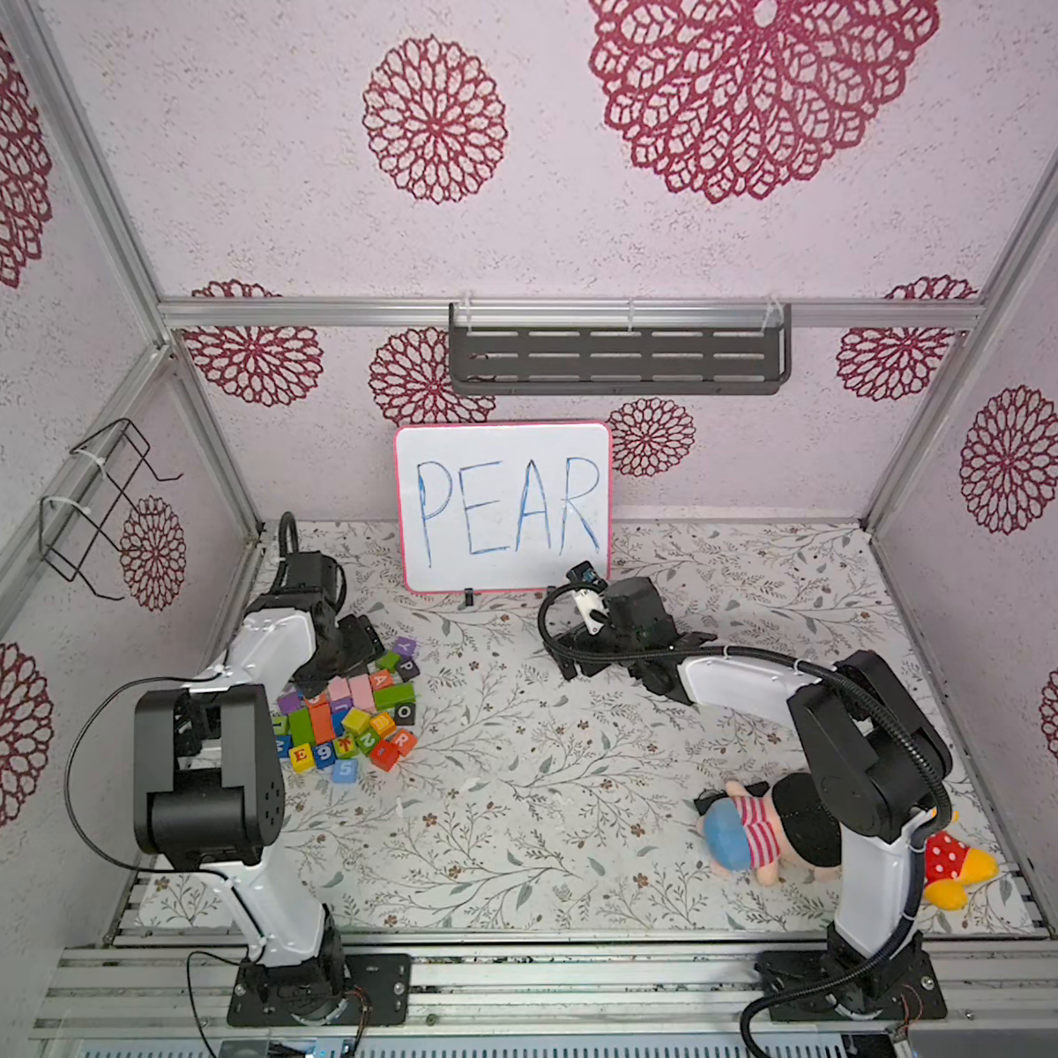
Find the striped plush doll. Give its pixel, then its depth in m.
(742, 831), 0.807 m
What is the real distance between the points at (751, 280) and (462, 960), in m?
0.977
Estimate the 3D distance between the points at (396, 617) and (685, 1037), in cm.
71.0
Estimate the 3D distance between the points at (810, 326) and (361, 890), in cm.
101.0
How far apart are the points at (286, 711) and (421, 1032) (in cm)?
46.4
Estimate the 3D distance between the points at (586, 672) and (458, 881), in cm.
31.3
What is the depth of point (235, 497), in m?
1.198
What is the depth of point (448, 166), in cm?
81.8
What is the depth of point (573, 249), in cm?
89.6
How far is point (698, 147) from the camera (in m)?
0.806
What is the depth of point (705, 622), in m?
1.102
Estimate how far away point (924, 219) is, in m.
0.870
